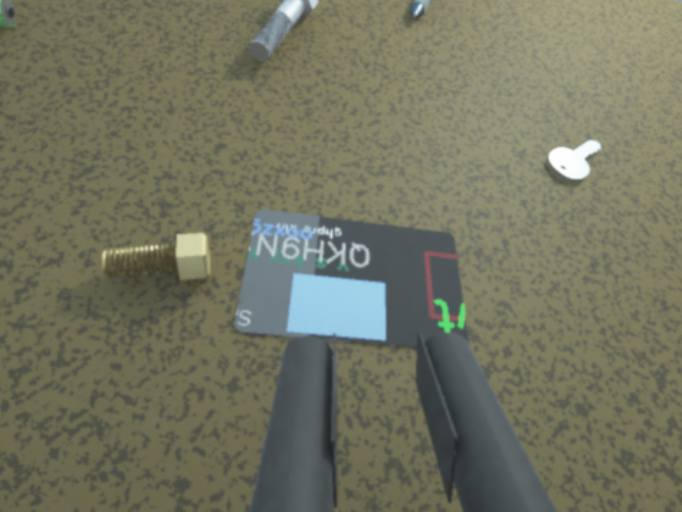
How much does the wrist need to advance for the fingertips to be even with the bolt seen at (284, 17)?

164 millimetres.

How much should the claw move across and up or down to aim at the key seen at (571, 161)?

114 millimetres right, 34 millimetres up.

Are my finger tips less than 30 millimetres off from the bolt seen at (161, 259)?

No.

